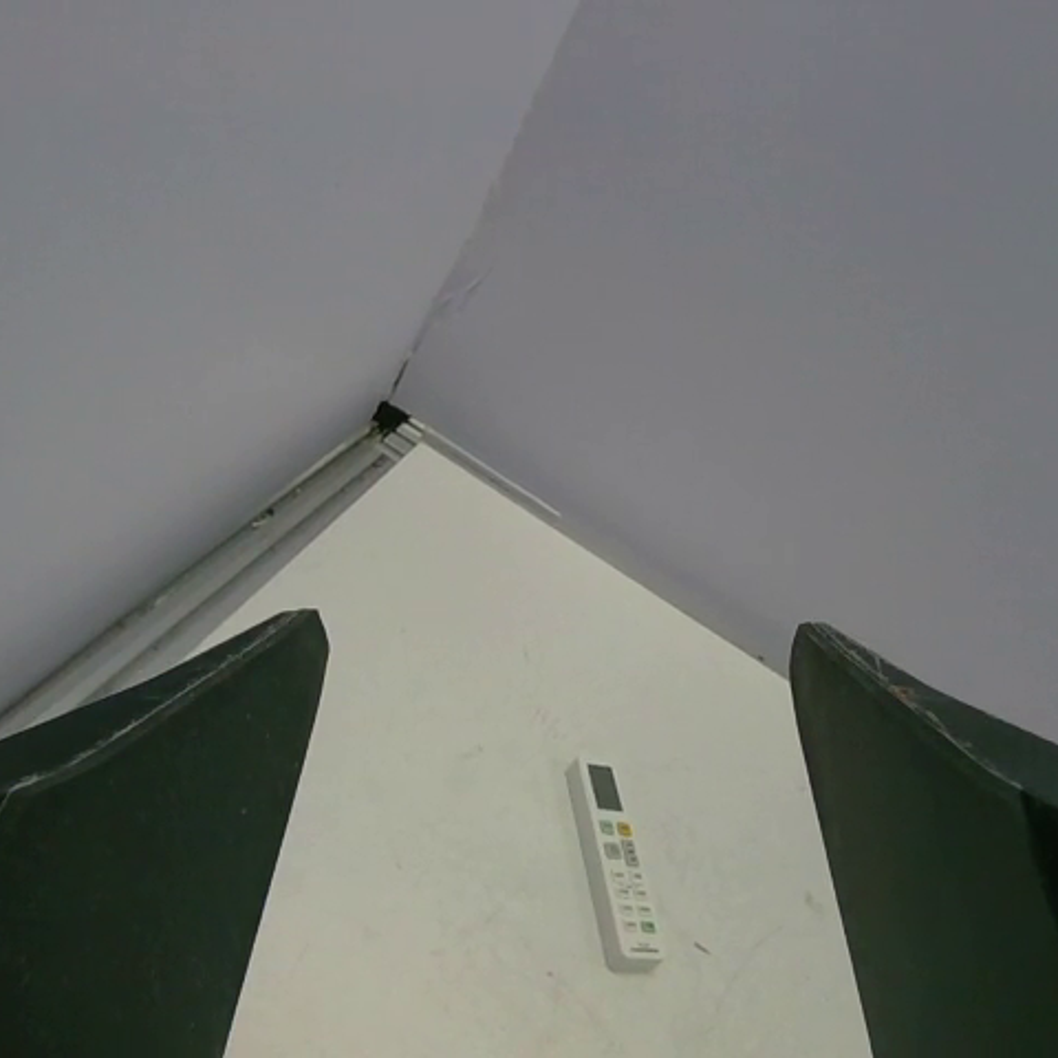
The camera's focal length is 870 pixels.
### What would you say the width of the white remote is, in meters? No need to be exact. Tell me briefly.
Roughly 0.04 meters.

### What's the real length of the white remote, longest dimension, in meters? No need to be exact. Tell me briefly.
I make the white remote about 0.14 meters.

